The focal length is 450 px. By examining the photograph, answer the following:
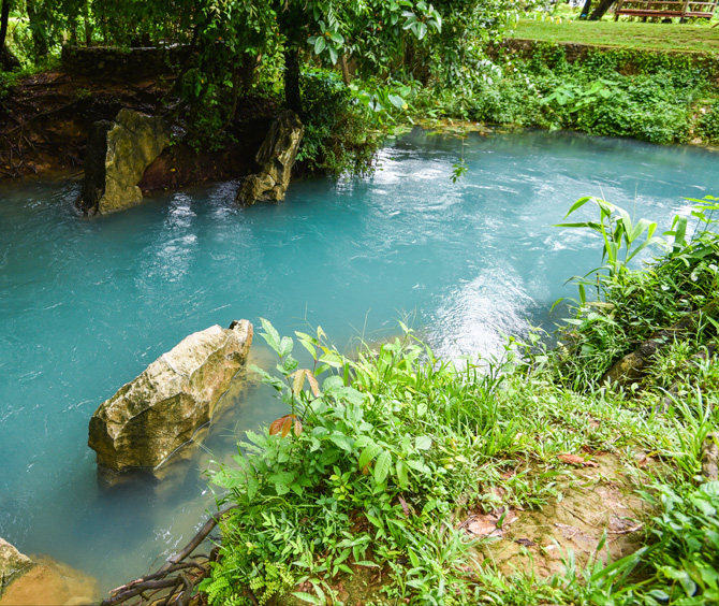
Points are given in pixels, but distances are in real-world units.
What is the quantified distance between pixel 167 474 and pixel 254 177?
16.9 ft

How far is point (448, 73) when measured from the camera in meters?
5.95

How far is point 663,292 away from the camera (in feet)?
12.4

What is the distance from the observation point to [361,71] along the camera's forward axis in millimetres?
5395

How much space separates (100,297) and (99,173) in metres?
2.50

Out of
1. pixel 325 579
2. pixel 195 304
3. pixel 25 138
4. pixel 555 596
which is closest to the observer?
pixel 555 596

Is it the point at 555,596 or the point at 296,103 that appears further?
the point at 296,103

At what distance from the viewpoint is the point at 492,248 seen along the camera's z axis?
638 centimetres

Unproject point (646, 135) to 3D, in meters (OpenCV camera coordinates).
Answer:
(8.00, -4.65, 12.64)

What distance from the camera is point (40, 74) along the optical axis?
8.09 metres

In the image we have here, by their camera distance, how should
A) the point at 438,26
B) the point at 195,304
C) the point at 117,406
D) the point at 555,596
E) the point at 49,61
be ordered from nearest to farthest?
the point at 555,596 < the point at 117,406 < the point at 438,26 < the point at 195,304 < the point at 49,61

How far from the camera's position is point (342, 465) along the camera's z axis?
214 centimetres

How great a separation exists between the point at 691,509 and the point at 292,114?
7186 mm

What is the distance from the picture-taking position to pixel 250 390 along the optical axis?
12.6ft

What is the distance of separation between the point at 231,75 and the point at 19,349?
471cm

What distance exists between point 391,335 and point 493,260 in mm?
2275

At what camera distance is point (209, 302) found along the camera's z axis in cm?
491

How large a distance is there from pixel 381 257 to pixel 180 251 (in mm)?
2591

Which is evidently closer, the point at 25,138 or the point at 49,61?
the point at 25,138

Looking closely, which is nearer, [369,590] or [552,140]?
[369,590]

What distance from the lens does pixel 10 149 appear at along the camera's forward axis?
6965 mm

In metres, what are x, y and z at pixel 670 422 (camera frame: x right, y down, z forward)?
(1.58, 0.61, 2.30)

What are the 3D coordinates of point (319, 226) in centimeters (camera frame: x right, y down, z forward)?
(-60, -115, 680)
